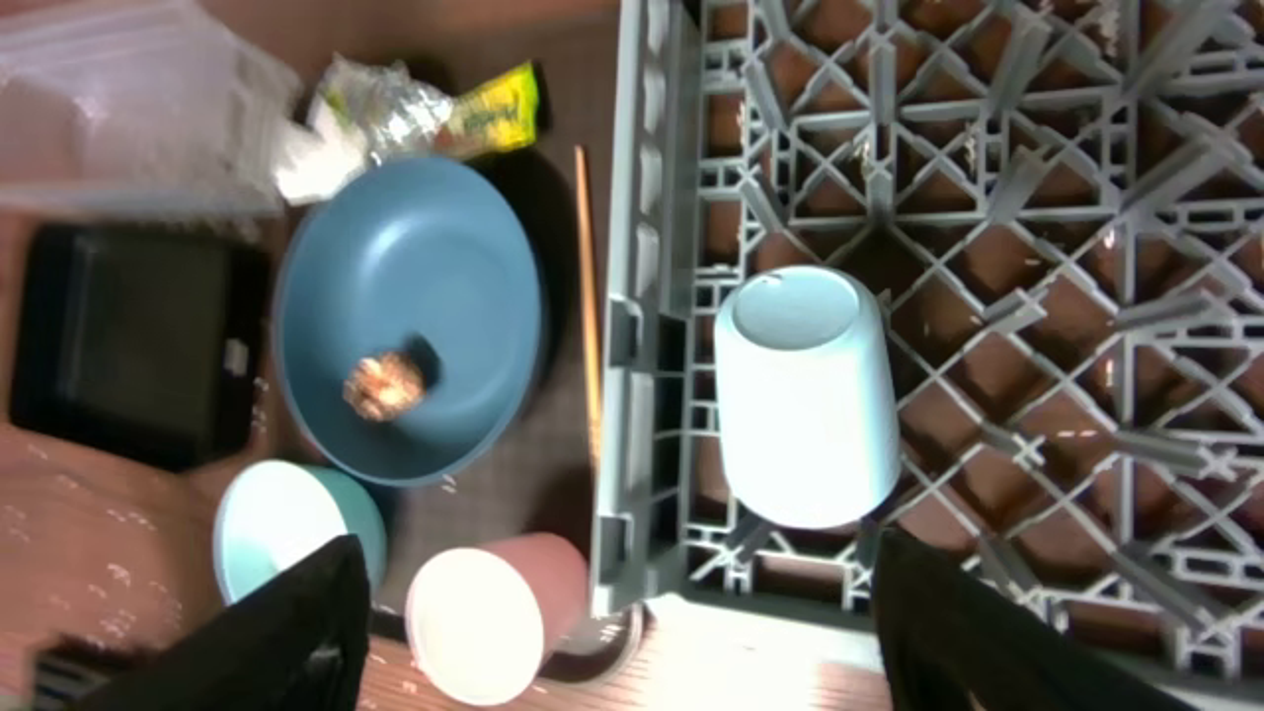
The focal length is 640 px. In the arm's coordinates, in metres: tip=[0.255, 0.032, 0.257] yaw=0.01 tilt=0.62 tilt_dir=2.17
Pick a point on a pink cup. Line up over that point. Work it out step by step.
Pink cup: at (498, 593)
Where the gripper would land: (783, 477)
Offset right in the picture ≈ -0.142 m
Offset up in the picture ≈ -0.068 m
Picture right, in the arm's axes = (cos(yaw), sin(yaw)) = (cos(0.01), sin(0.01)) = (1.000, 0.010)
Picture up, in the arm's axes = (-sin(yaw), cos(yaw)) = (-0.010, 1.000)
Move = offset right × picture right + offset up × picture up = -0.142 × (1.000, 0.010) + (-0.068) × (-0.010, 1.000) = (-0.141, -0.069) m
New position = tip + move = (0.255, 0.032) + (-0.141, -0.069) = (0.114, -0.037) m
Distance to move = √((-0.141)² + (-0.069)²) = 0.157 m
Already lined up (within 0.02 m)? 0.157 ≥ 0.02, so no
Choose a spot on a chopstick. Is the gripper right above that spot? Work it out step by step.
Chopstick: at (589, 303)
Where the gripper would land: (783, 477)
Offset right in the picture ≈ -0.131 m
Offset up in the picture ≈ 0.087 m
Picture right, in the arm's axes = (cos(yaw), sin(yaw)) = (cos(0.01), sin(0.01)) = (1.000, 0.010)
Picture up, in the arm's axes = (-sin(yaw), cos(yaw)) = (-0.010, 1.000)
Move = offset right × picture right + offset up × picture up = -0.131 × (1.000, 0.010) + 0.087 × (-0.010, 1.000) = (-0.132, 0.086) m
New position = tip + move = (0.255, 0.032) + (-0.132, 0.086) = (0.123, 0.118) m
Distance to move = √((-0.132)² + 0.086²) = 0.158 m
Lined up (within 0.02 m)? 0.158 ≥ 0.02, so no
